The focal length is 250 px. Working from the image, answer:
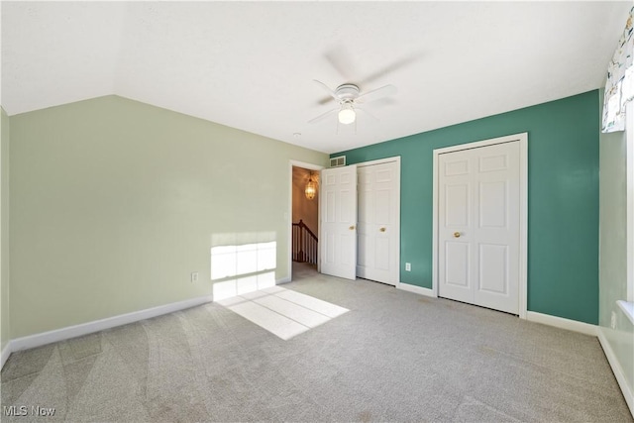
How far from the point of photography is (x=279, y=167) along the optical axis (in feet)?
14.2

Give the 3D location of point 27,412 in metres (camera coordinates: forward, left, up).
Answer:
(1.54, 1.81, -1.25)

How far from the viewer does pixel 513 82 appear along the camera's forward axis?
7.88 feet

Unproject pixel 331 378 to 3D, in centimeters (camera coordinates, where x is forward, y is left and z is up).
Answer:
(186, -11, -126)

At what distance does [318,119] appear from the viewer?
9.17ft

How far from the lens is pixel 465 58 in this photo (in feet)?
6.62

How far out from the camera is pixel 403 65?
2.11m

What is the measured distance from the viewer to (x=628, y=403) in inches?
62.4

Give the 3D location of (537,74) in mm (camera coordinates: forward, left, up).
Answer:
(2254, -2015, 1250)

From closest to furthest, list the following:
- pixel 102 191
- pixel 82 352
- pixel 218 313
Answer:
pixel 82 352, pixel 102 191, pixel 218 313

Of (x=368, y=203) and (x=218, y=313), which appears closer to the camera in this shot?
(x=218, y=313)

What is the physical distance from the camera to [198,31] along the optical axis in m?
1.71

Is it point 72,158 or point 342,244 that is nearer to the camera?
point 72,158

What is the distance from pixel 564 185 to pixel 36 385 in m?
5.05

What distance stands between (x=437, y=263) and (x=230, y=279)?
3.09m

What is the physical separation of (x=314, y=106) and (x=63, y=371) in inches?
131

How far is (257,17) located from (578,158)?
11.2 feet

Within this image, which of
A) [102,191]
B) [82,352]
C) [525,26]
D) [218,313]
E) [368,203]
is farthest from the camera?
[368,203]

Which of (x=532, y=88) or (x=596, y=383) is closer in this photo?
(x=596, y=383)

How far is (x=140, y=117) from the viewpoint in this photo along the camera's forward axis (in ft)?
9.36

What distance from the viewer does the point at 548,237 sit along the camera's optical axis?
9.18 ft

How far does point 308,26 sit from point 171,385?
2.70 meters

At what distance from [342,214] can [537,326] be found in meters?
3.06
